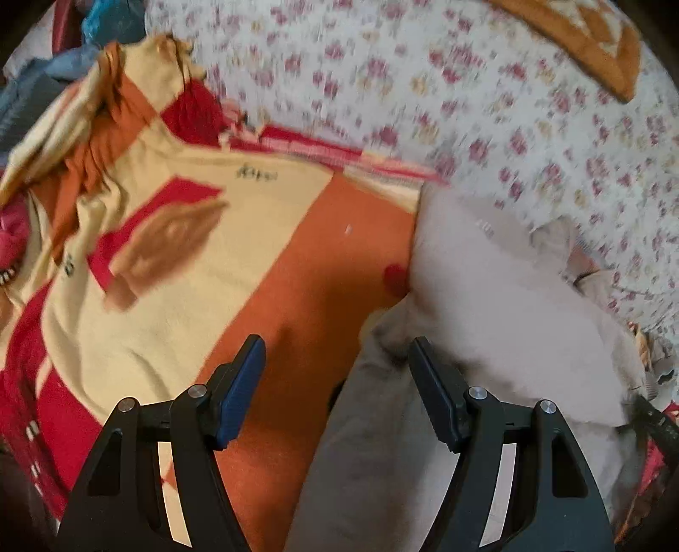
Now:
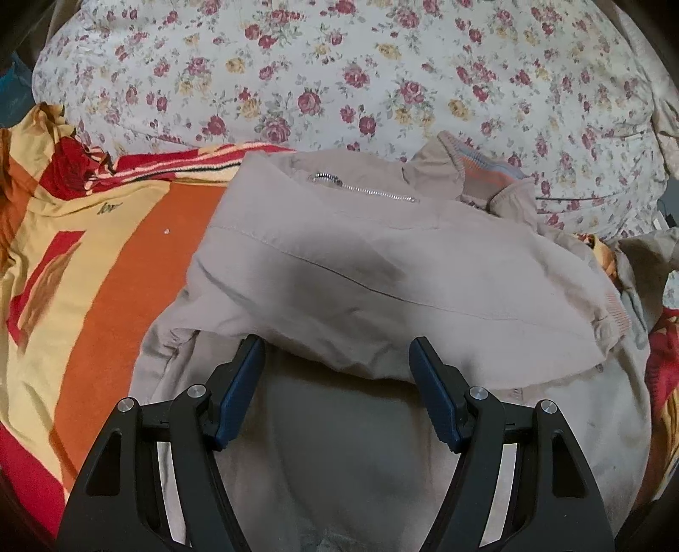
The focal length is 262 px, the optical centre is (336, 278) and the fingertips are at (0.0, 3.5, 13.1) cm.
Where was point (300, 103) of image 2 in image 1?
[471, 149]
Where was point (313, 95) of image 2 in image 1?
[483, 146]
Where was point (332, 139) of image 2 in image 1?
[487, 191]
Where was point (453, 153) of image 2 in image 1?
[570, 237]
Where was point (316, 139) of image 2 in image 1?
[474, 186]
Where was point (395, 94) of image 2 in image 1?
[542, 171]
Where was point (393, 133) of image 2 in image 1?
[531, 203]
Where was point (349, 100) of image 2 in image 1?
[509, 163]
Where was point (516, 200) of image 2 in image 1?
[598, 285]
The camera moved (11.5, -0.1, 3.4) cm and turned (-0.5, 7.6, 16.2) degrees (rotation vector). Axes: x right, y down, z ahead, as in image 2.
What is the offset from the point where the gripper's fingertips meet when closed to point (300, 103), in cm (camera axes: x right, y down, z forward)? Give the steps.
Same point in image 1: (471, 149)
Lens distortion: too large to triangulate
Depth ~ 23.6 cm
Right of the camera ~ -3.9 cm
Down from the camera ~ -18.9 cm
Offset = (right, down, depth) - fingertips = (-3.9, -18.9, 23.6) - (0.0, 3.5, 13.1) = (-3.9, -22.4, 10.5) cm
Between the fingers? no
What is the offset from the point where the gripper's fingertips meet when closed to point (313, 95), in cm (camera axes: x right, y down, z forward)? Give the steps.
Same point in image 1: (483, 146)
Lens distortion: too large to triangulate
Depth ~ 23.1 cm
Right of the camera ~ -2.5 cm
Down from the camera ~ -19.7 cm
Offset = (right, down, depth) - fingertips = (-2.5, -19.7, 23.1) - (0.0, 3.5, 13.1) = (-2.5, -23.2, 10.0) cm
Between the fingers? no
